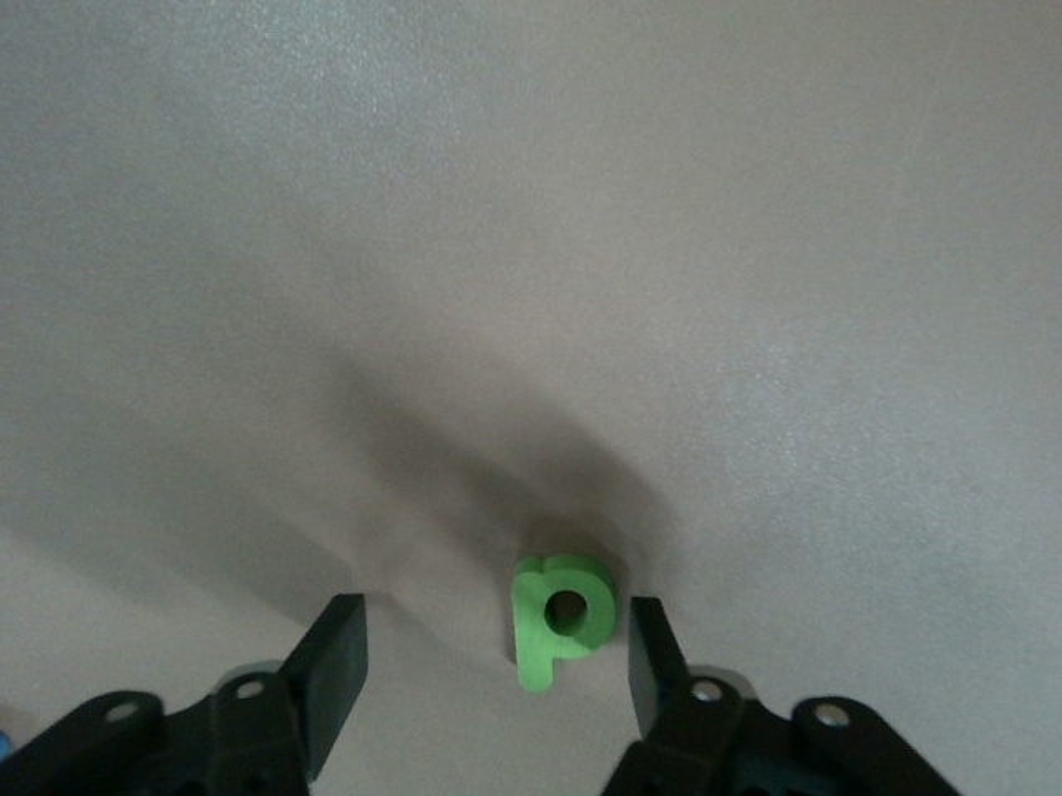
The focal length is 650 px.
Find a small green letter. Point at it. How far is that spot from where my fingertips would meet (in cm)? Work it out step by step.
Where the fingertips would meet: at (495, 648), depth: about 16.4 cm
Small green letter: at (551, 634), depth: about 15.0 cm
Ahead = object depth - fingertip depth = 15.0 - 16.4 = -1.4 cm
Right of the fingertips: about 1.4 cm
Down from the fingertips: about -0.9 cm
Distance = sqrt(ahead^2 + right^2 + down^2) = sqrt((-1.4)^2 + 1.4^2 + (-0.9)^2) = 2.2 cm
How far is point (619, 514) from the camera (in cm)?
15.2
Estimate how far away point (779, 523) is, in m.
0.153
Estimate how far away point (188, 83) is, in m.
0.132
